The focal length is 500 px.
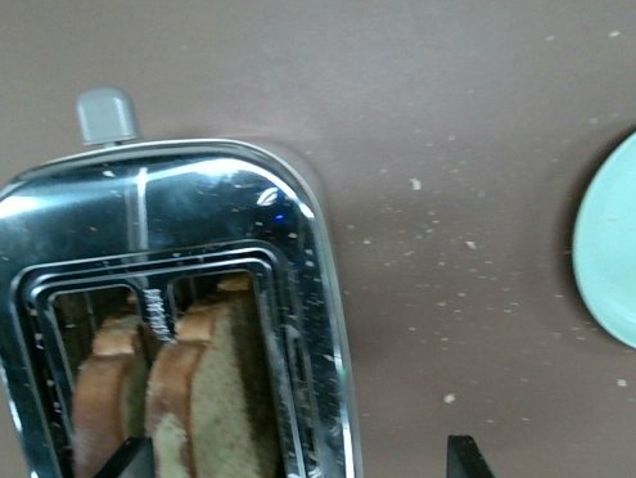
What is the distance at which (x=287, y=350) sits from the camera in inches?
8.51

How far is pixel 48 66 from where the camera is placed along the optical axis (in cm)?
36.5

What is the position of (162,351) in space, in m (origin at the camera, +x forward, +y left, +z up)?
(0.201, 0.063, -0.046)

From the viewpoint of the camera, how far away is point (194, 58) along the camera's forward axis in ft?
1.198

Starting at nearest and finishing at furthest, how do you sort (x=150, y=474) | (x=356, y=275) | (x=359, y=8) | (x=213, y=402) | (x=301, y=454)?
1. (x=150, y=474)
2. (x=213, y=402)
3. (x=301, y=454)
4. (x=359, y=8)
5. (x=356, y=275)

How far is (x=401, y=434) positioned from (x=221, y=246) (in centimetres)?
29.4

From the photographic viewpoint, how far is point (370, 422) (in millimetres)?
419

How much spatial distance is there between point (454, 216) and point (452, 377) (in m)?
0.136

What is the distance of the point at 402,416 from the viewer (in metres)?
0.418

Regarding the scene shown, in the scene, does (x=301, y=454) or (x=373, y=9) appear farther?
(x=373, y=9)

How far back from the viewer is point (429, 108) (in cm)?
37.3

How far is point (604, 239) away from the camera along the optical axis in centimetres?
38.5

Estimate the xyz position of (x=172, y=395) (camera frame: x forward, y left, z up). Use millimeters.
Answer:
(187, 55, -59)

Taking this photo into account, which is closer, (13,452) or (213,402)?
(213,402)

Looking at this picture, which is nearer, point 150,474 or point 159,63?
point 150,474

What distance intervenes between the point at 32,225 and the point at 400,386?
12.11 inches

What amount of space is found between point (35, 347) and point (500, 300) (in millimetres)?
327

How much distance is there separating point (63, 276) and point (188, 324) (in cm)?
5.5

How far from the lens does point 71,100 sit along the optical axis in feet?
1.213

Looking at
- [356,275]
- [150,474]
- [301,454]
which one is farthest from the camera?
[356,275]

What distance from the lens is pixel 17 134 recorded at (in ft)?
1.226

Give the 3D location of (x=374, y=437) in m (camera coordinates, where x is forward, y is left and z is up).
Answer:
(0.421, -0.049, -0.172)

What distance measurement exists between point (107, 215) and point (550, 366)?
370 millimetres
